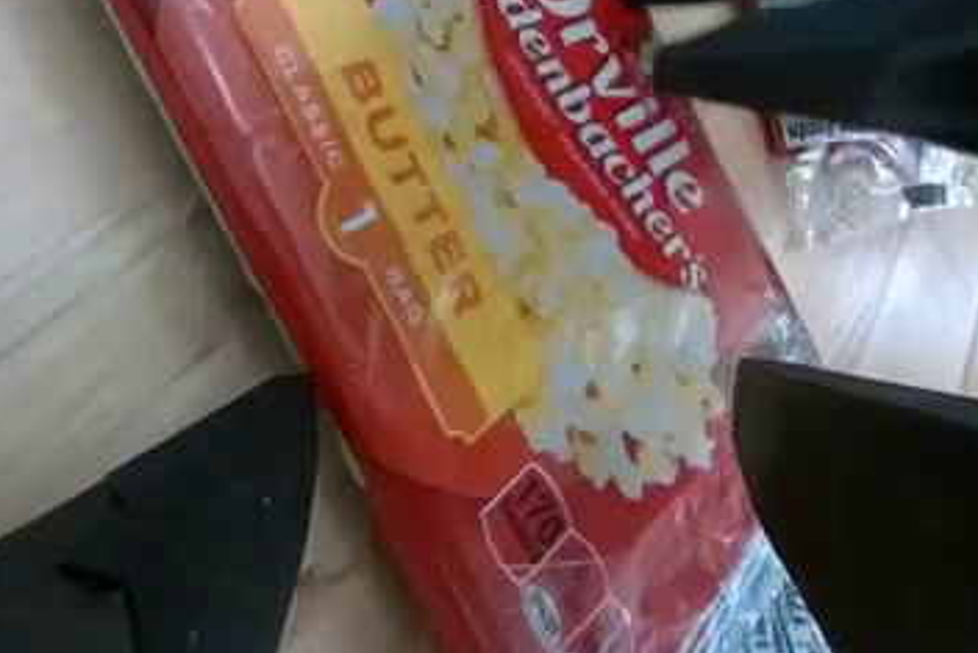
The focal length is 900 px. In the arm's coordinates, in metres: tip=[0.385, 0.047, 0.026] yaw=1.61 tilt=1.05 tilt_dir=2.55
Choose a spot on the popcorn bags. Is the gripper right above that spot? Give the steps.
Popcorn bags: pixel (459, 270)
Spot straight below the gripper: (485, 415)
Error right in the picture ≈ -0.006 m
Error up in the picture ≈ 0.018 m
Picture right, in the arm's axes = (cos(yaw), sin(yaw)) = (cos(1.61), sin(1.61)) = (-0.039, 0.999)
Picture up, in the arm's axes = (-sin(yaw), cos(yaw)) = (-0.999, -0.039)
Move = error right × picture right + error up × picture up = -0.006 × (-0.039, 0.999) + 0.018 × (-0.999, -0.039) = (-0.018, -0.007) m
Goal = tip + move = (0.385, 0.047) + (-0.018, -0.007) = (0.367, 0.040) m
Distance to move = √((-0.018)² + (-0.007)²) = 0.019 m
Lined up (within 0.02 m)? 0.019 < 0.02, so yes
